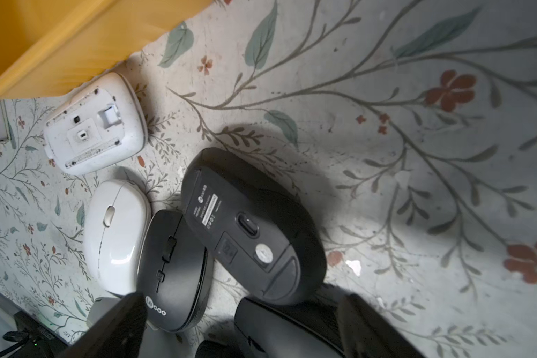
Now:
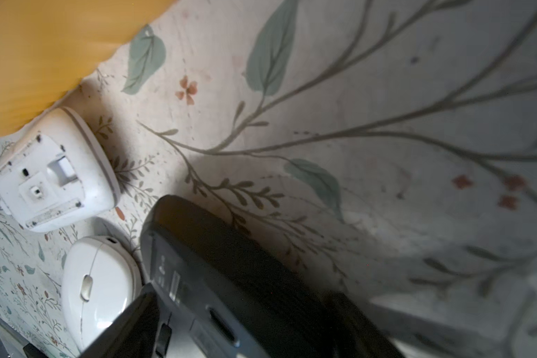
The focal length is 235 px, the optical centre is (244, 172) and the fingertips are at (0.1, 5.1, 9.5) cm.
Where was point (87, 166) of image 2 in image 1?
[129, 113]
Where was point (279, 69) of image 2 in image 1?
[264, 53]
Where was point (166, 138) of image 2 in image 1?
[187, 99]
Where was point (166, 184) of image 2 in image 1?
[181, 134]
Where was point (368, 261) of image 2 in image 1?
[313, 176]
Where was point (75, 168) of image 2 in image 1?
[120, 114]
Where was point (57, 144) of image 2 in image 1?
[110, 95]
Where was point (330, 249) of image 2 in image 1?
[290, 171]
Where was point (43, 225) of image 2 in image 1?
[81, 164]
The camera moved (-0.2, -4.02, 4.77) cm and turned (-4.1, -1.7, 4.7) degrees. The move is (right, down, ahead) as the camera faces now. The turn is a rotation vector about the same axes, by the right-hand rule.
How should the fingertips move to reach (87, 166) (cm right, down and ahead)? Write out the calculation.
Same point in image 1: (129, 113)
Lens distortion: small, but non-square pixels can throw off triangulation
Estimated depth ~ 11.6 cm
Right of the camera = (x - centre x) * depth / focal length = (87 - 244) * 11.6 / 235 = -7.7 cm
Down from the camera = (y - centre y) * depth / focal length = (166 - 172) * 11.6 / 235 = -0.3 cm
Offset = (right, down, depth) - fingertips = (-7.7, -0.3, 11.6) - (0.1, 5.1, 9.5) = (-7.8, -5.4, 2.1) cm
Would closing now pinch that exact spot? no
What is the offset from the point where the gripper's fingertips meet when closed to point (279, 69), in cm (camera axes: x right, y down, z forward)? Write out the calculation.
Same point in image 1: (264, 53)
Lens distortion: small, but non-square pixels can throw off triangulation
Estimated depth ~ 7.9 cm
Right of the camera ~ 1.2 cm
Down from the camera ~ -3.2 cm
Offset = (right, down, depth) - fingertips = (1.2, -3.2, 7.9) - (0.1, 5.1, 9.5) = (1.1, -8.3, -1.6) cm
Would closing now pinch that exact spot? no
